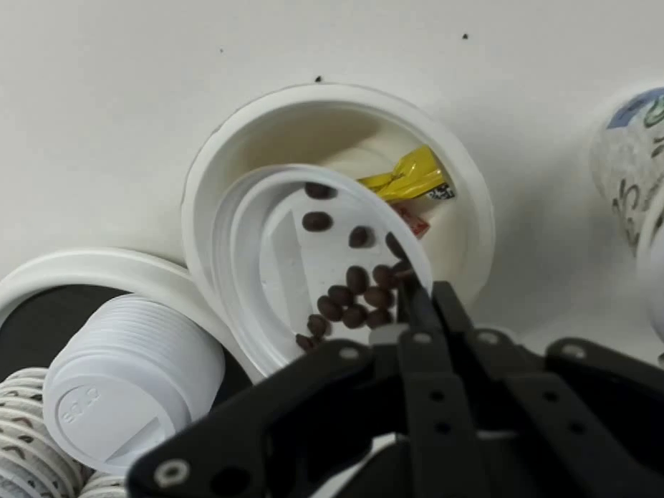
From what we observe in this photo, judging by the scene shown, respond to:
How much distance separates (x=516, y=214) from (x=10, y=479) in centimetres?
31.4

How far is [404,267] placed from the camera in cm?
18.4

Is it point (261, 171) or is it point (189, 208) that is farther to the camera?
point (189, 208)

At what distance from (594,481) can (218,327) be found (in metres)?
0.257

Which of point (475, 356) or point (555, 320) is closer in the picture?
point (475, 356)

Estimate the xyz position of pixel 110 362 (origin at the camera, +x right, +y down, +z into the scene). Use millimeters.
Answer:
(-115, 59, 273)

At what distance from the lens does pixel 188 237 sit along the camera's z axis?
0.871 ft

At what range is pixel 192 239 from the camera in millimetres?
266

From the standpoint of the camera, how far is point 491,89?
0.267 meters

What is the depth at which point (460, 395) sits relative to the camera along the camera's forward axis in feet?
0.320

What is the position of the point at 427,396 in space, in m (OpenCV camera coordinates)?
(0.018, 0.027, 0.097)

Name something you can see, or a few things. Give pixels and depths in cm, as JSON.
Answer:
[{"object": "white lid", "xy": [286, 263], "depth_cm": 19.9}, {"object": "counter", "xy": [51, 117], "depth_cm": 30.7}, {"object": "white bowl", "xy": [337, 94], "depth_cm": 22.4}]

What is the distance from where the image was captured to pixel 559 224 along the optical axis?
29.4cm

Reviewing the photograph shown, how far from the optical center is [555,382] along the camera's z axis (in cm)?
10.2

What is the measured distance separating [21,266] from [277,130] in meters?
0.203

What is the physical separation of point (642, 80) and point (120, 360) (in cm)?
29.7

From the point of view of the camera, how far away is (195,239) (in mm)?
266

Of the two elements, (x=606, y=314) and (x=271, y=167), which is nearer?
(x=271, y=167)
